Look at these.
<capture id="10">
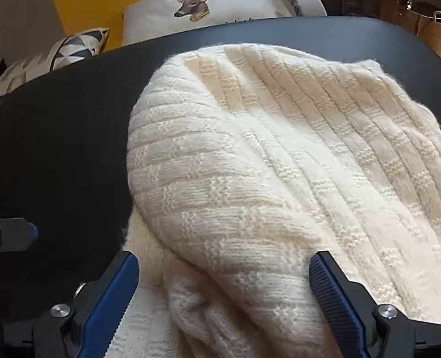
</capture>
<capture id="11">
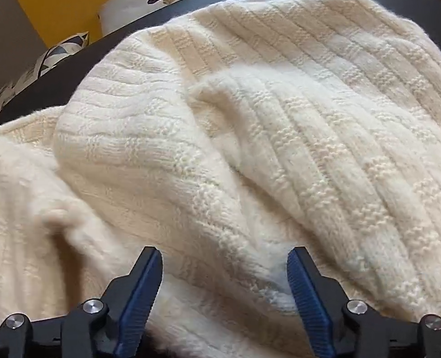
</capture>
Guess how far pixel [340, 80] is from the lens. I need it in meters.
0.182
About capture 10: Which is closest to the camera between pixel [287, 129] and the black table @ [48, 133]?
pixel [287, 129]
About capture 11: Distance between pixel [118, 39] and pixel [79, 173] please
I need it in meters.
0.369
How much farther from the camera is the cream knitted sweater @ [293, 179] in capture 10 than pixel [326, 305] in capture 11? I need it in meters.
0.096
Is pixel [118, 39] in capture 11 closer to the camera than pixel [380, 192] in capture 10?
Nope
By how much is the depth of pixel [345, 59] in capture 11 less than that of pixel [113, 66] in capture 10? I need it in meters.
0.255
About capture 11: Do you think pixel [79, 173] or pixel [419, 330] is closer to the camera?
pixel [419, 330]
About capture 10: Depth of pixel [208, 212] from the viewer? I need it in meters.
0.144
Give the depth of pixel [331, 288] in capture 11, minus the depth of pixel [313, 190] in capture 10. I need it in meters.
-0.082
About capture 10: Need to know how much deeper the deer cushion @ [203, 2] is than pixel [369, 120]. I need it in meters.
0.488
